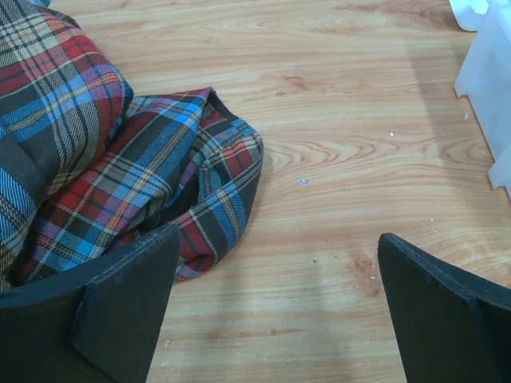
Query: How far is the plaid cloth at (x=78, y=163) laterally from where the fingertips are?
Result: left: 10.9 cm
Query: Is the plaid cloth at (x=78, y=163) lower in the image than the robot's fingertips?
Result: no
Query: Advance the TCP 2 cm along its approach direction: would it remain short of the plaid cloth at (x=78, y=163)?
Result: yes
